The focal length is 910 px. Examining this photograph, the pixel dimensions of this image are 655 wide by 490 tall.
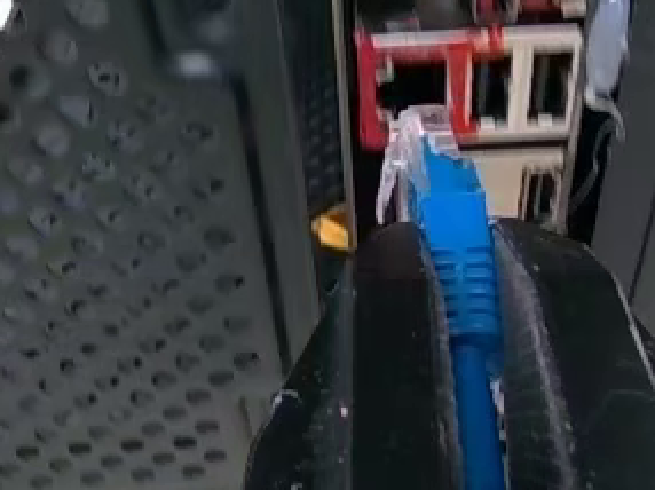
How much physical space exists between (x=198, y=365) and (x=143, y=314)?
0.02 m

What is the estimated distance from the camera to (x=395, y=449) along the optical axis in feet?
0.21

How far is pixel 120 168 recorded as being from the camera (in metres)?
0.14

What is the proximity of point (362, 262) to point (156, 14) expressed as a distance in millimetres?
55

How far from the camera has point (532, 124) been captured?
0.440 feet

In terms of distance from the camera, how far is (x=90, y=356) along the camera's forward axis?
0.543 ft

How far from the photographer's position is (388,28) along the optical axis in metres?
0.12

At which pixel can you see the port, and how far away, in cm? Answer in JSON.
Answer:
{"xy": [424, 78], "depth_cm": 12.8}

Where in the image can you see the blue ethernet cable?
(463, 282)

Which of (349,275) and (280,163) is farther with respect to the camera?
(280,163)

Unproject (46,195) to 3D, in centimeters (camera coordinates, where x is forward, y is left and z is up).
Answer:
(13.7, 4.2, 0.8)

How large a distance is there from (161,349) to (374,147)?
0.190 ft

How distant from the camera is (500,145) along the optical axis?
13.7 cm

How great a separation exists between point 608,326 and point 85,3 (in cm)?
7.8

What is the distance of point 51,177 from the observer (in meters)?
0.14

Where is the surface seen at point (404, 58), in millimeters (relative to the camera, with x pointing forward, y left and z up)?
(124, -11, 26)

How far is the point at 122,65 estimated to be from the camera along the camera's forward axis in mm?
122

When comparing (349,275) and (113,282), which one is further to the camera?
(113,282)
